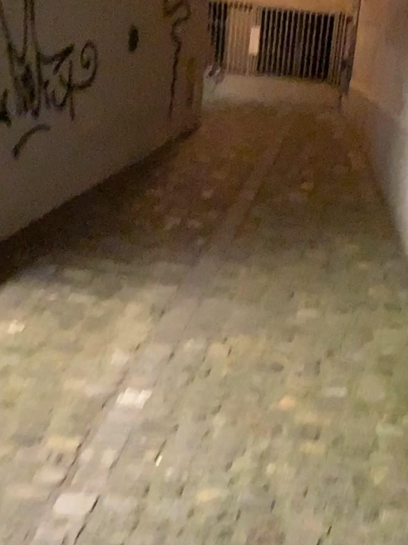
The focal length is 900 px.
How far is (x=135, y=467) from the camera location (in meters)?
2.25

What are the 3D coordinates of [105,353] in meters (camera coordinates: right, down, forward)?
(-0.31, 0.25, 2.85)

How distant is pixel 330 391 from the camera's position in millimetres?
2696

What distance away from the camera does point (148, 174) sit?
4961 mm

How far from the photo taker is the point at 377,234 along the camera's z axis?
427 cm

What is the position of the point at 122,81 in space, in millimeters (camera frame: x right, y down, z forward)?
(-426, -1013, 4855)

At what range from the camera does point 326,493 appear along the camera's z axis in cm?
218

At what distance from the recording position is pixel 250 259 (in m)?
3.80

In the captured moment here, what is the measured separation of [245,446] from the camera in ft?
7.79

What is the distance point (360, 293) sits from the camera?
11.5 feet

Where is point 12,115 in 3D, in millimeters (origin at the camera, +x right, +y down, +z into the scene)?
(-750, -618, 3638)

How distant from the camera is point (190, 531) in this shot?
6.60 feet
